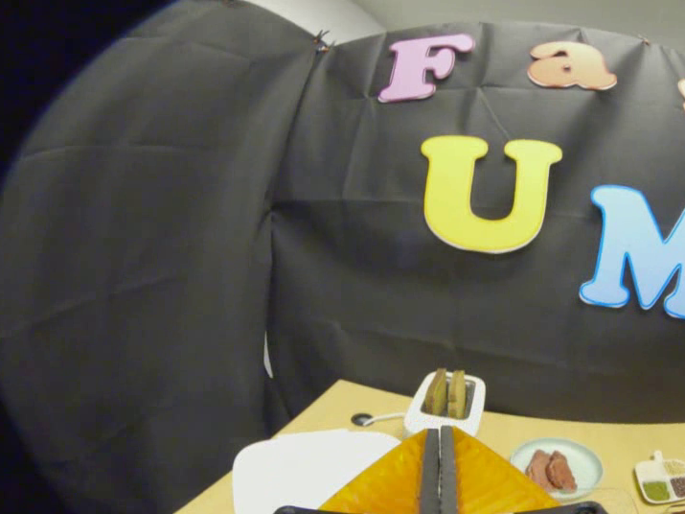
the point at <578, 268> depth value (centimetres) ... 52
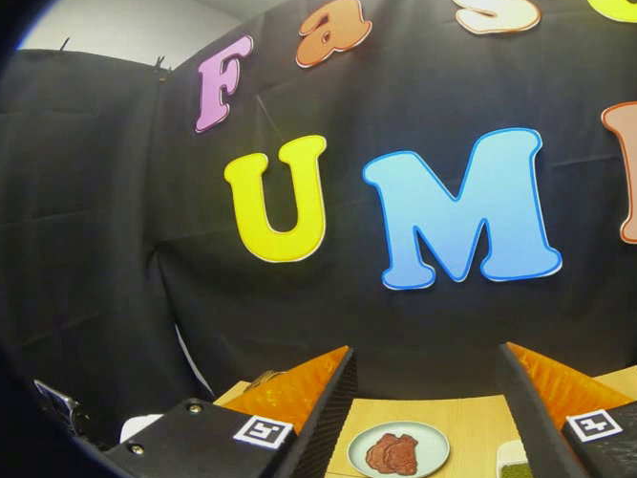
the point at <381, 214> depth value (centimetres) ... 57
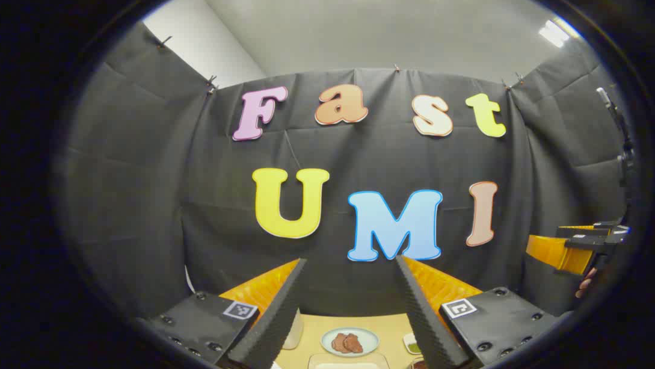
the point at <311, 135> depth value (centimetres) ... 85
